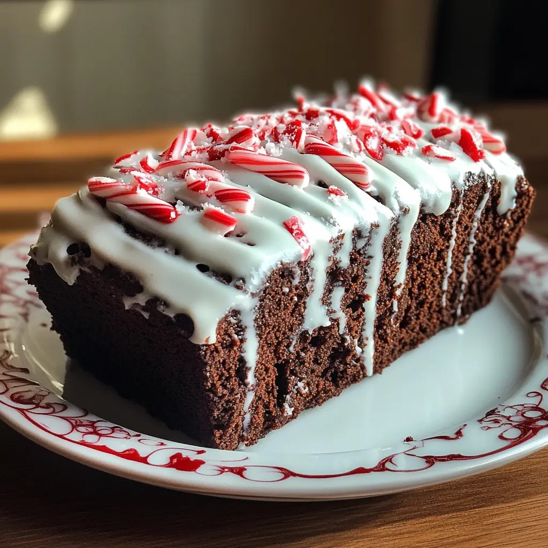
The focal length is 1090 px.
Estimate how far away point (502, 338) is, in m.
0.457
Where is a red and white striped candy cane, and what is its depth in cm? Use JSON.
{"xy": [132, 198], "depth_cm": 37.4}
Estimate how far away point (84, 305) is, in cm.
38.8
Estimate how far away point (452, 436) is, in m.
0.364
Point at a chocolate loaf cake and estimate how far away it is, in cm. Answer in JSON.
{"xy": [281, 257], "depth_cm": 36.1}
